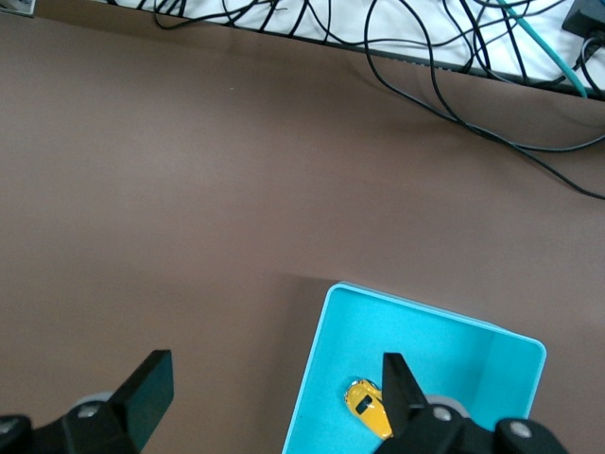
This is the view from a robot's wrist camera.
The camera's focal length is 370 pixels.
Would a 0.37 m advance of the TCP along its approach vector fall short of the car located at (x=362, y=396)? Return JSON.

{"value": false}

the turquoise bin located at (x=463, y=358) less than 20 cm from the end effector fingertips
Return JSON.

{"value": false}

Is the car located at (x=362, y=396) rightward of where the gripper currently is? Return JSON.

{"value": true}

